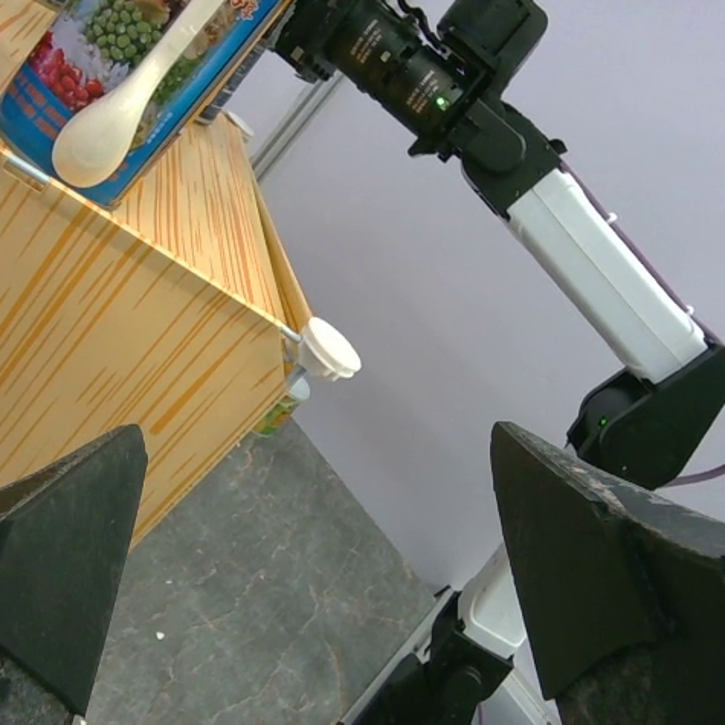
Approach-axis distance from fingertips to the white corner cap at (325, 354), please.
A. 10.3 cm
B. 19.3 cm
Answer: A. 10.3 cm
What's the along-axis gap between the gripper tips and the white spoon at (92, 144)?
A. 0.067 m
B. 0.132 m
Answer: B. 0.132 m
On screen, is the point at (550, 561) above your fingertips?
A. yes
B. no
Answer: B. no
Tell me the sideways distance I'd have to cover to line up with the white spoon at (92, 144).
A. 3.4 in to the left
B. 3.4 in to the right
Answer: A. 3.4 in to the left
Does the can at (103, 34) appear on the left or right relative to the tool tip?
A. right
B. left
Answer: B. left
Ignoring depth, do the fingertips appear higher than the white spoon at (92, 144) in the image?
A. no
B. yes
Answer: A. no
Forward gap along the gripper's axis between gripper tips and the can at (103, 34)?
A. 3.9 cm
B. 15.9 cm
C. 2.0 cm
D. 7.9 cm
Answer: B. 15.9 cm
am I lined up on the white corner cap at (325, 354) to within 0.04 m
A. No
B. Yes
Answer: A. No
